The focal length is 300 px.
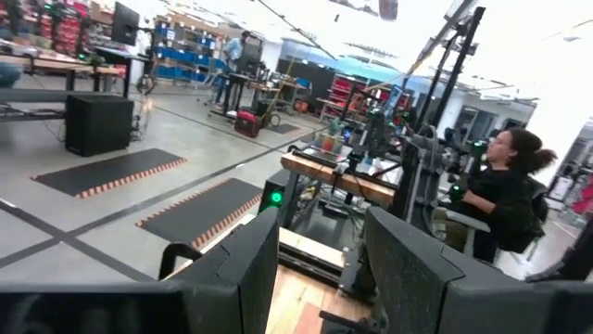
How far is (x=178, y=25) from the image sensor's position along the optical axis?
551.2 centimetres

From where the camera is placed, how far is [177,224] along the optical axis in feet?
7.950

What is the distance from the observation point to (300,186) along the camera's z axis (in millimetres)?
2168

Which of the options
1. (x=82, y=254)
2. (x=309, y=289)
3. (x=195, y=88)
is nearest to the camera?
(x=309, y=289)

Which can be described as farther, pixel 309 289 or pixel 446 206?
pixel 446 206

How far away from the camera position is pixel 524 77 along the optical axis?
4.532m

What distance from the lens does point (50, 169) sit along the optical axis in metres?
2.681

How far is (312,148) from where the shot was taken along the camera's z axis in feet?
7.078

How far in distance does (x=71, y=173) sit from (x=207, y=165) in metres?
1.410

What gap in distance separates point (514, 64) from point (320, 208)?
13.038ft

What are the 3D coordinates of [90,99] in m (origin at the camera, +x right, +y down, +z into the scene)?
(-2.095, -0.700, 2.988)

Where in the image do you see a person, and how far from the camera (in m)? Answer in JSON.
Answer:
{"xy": [500, 186], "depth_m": 1.847}

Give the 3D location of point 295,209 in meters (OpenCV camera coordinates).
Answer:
(-0.026, 0.309, 2.333)

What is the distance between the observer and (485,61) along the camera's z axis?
468.5cm

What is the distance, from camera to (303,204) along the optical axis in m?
2.806

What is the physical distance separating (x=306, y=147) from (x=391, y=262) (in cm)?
206.4

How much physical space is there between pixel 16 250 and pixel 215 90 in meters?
4.992

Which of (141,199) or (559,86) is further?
(559,86)
